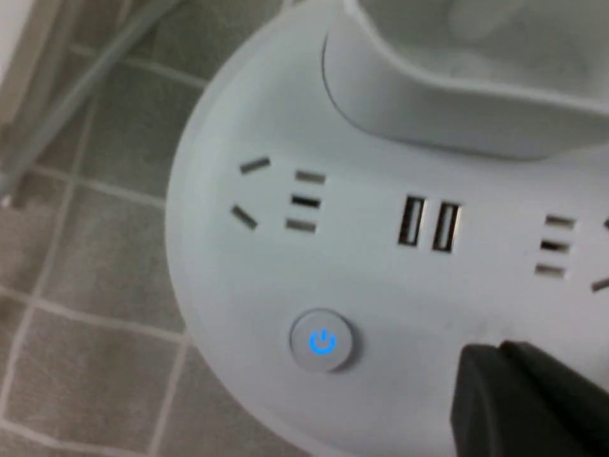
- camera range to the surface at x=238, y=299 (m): 0.14
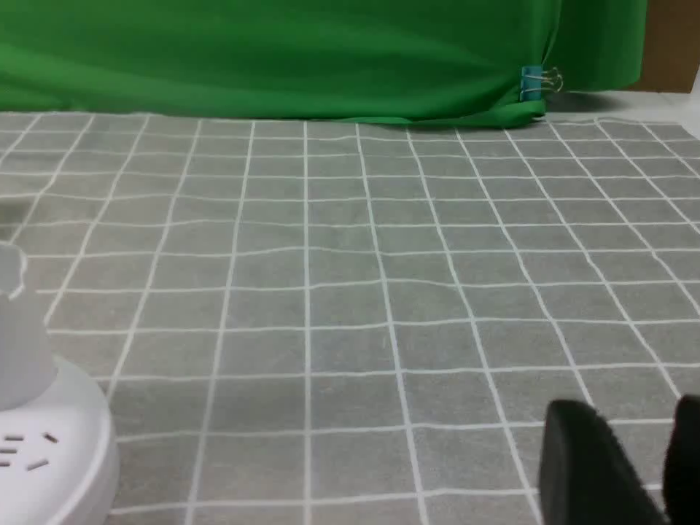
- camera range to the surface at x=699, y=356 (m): 0.36
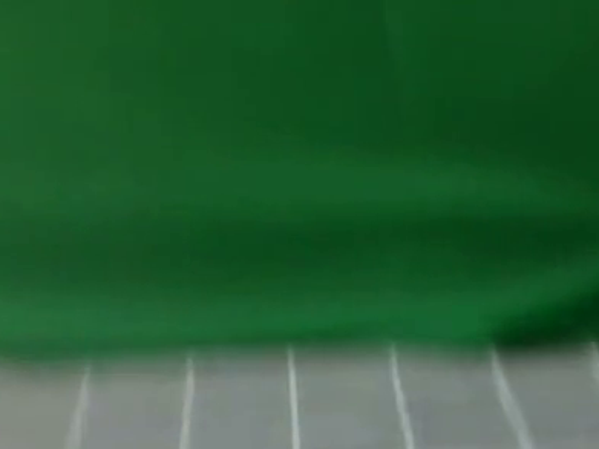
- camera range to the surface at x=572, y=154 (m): 0.66
